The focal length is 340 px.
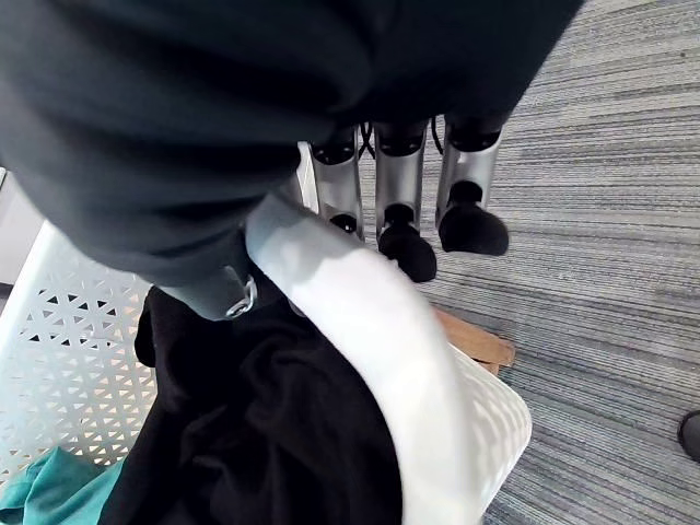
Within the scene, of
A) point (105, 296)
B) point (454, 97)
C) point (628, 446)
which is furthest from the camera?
point (628, 446)

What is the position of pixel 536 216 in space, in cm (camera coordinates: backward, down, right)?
(-57.4, -10.5, 33.6)

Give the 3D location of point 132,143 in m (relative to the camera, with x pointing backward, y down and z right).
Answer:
(-0.048, -0.019, -0.028)

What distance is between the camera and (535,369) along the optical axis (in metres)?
0.519

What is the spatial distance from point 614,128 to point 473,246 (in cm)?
60.7

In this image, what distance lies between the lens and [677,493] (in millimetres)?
387

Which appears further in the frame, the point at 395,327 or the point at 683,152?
the point at 683,152

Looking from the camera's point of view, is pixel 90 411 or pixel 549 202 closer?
pixel 90 411

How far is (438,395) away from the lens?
7.8 centimetres

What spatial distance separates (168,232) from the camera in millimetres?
62

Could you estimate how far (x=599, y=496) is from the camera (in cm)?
43.4

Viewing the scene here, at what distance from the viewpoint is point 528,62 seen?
0.223 ft

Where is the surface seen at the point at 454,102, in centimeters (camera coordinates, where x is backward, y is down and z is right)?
(-7.5, -3.9, 2.6)

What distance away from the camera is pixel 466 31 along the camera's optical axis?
57 mm

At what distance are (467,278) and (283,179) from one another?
0.610m

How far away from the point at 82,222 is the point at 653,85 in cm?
74.4

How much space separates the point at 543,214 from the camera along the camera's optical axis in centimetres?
56.8

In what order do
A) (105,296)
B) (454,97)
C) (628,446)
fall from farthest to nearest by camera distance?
(628,446), (105,296), (454,97)

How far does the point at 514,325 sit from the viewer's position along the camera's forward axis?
55.1cm

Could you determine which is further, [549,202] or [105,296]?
[549,202]

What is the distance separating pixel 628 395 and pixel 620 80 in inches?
18.92

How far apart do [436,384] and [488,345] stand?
401mm

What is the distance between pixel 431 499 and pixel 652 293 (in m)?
0.550
